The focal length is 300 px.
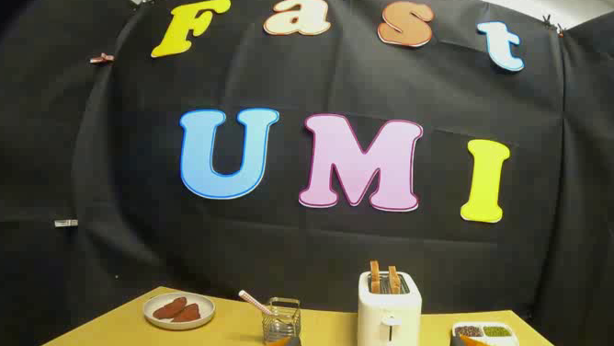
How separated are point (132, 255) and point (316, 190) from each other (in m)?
0.727

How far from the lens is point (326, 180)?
845 millimetres

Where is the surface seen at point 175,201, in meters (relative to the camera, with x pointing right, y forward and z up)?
(-0.429, 0.904, -0.084)

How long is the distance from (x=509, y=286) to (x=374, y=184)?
603 mm

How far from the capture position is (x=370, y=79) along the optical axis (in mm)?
882

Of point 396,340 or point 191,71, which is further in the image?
point 191,71

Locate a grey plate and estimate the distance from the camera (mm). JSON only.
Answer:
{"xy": [178, 310], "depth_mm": 647}

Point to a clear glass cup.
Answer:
[281, 320]

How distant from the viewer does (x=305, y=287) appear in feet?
2.664

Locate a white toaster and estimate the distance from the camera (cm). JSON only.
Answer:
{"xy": [388, 316], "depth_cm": 46.2}

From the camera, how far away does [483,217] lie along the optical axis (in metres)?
0.794

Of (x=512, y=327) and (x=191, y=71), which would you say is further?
(x=191, y=71)

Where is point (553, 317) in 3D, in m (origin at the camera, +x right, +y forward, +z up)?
(0.822, 0.649, -0.549)

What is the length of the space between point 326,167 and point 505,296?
0.757 m

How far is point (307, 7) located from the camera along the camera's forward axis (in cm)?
93.9

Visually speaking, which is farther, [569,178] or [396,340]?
[569,178]

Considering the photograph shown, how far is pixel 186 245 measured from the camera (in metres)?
0.886

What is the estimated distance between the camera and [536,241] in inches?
30.01

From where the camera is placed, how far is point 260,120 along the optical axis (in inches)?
35.36

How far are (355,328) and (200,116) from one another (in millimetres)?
843
